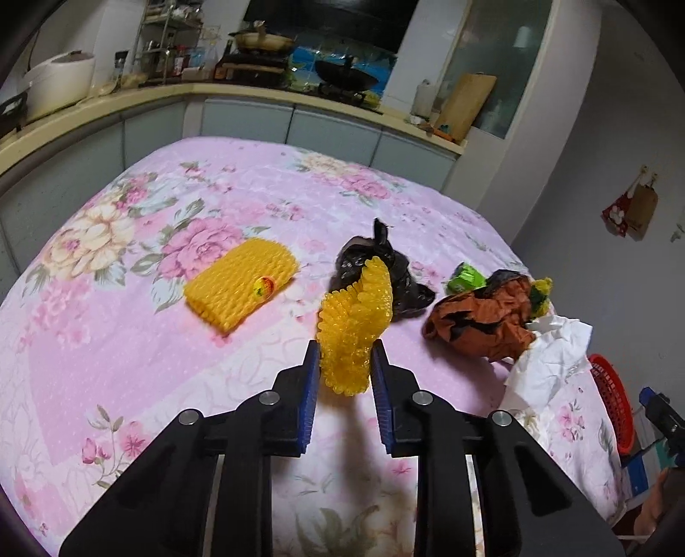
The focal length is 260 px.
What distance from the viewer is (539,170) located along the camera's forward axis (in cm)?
79.5

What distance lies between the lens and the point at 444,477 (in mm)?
45

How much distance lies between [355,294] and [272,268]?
0.08m

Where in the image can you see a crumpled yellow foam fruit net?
(355, 326)

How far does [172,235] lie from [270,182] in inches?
6.04

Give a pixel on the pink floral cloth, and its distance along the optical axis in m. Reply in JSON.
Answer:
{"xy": [129, 364], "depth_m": 0.107}

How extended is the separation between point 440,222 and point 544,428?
0.33 m

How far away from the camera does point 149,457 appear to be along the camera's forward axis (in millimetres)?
44

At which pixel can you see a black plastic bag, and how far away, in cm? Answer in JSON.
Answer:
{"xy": [406, 289], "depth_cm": 18.2}

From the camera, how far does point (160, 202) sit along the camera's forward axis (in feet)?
0.69

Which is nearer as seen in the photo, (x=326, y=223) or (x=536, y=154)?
(x=326, y=223)

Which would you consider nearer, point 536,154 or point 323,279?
point 323,279

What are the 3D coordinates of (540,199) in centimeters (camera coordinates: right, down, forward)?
(180.5, -77.2, 180.9)

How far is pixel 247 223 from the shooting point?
0.758 ft

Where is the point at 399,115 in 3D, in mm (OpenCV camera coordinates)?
(338, -990, 1295)

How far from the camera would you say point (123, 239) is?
0.17m

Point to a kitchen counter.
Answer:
[130, 96]

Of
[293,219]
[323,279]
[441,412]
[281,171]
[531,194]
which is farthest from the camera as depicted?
[531,194]

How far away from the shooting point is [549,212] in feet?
5.67

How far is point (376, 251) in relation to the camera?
0.577 feet

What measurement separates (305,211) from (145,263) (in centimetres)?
17.3
